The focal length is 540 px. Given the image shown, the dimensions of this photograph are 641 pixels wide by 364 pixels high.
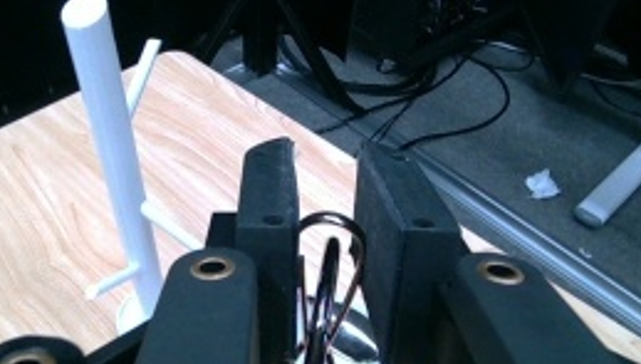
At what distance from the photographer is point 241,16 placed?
157.0cm

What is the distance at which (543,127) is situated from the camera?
1.630 m

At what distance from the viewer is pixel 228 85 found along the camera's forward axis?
620 millimetres

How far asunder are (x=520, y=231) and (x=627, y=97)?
29.08 inches

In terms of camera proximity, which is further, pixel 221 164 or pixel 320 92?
pixel 320 92

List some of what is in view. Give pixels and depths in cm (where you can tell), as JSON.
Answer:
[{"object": "ring", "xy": [320, 290]}, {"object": "post", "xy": [115, 152], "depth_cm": 27.0}]

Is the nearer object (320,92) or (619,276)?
(619,276)

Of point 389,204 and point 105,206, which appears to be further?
point 105,206

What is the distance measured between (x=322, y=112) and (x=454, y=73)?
1.607 feet

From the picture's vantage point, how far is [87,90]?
241 millimetres

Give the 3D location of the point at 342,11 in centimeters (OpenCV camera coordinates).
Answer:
(6.4, -51.2, 160.5)

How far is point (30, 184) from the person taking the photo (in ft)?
1.626

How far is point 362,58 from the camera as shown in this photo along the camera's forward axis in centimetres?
182.3

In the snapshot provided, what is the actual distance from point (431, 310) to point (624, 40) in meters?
2.162

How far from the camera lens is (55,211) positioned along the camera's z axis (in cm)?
47.3

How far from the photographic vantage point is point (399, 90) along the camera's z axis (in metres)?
1.691

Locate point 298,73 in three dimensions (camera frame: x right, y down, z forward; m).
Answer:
(-0.075, -0.357, 1.752)
